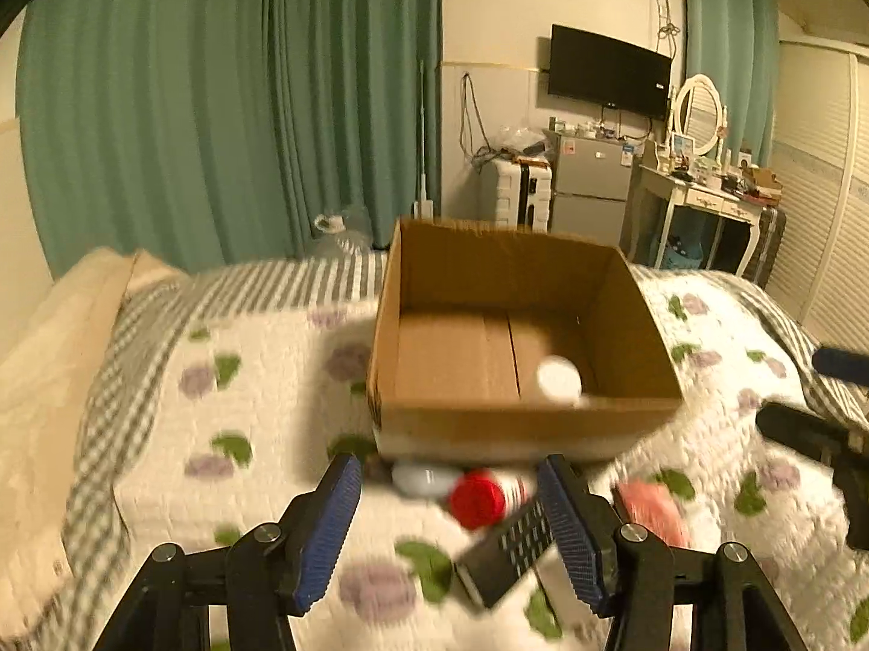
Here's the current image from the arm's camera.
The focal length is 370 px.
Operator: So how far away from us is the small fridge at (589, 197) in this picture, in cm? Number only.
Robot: 153.6
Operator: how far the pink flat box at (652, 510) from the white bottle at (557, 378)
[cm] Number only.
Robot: 12.4
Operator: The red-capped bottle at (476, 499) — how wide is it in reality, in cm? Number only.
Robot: 4.7
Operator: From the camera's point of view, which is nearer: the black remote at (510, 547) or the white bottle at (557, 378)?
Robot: black remote
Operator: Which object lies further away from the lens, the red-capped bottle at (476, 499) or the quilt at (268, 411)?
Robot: quilt
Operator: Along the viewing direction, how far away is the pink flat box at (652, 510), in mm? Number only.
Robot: 225
